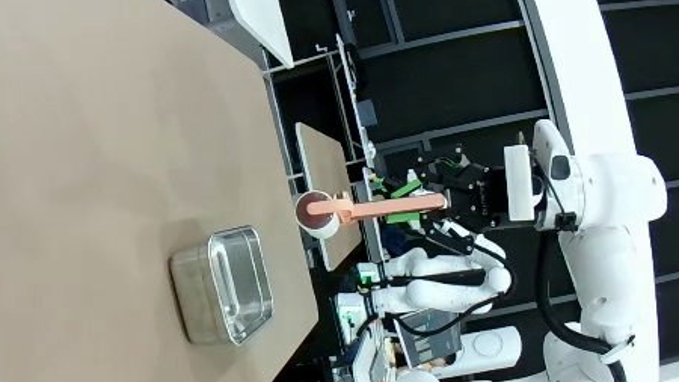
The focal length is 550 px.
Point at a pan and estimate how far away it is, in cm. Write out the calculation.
Location: (225, 284)
Opposite edges: (209, 237), (234, 344)
Apparent size = sqrt((234 - 209)^2 + (344 - 237)^2) = 110 px
Physical size: about 11.7 cm
Depth = focal length * physical size / apparent size = 550 * 11.7 / 110 = 58.5 cm
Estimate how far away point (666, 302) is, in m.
3.680
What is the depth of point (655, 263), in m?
3.640
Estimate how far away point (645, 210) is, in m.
0.568
